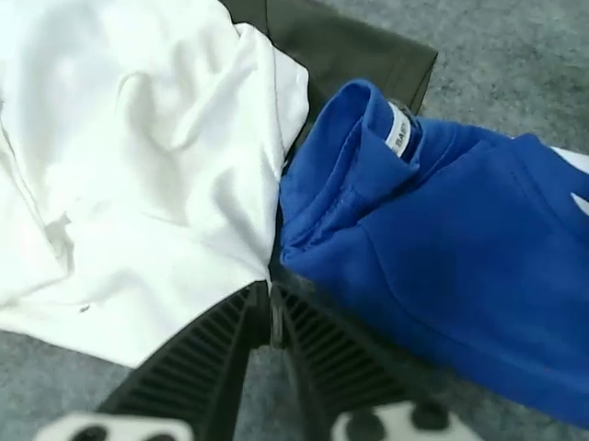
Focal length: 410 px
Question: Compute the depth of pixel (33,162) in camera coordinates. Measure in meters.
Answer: 0.160m or so.

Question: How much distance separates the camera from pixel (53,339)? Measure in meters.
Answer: Its depth is about 0.150m.

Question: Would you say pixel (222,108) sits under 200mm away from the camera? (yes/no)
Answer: yes

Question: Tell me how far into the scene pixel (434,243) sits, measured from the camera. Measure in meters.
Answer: Around 0.164m.

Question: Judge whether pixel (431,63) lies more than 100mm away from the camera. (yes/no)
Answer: yes

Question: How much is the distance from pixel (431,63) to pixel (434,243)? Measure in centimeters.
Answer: About 12.5cm, straight-line.

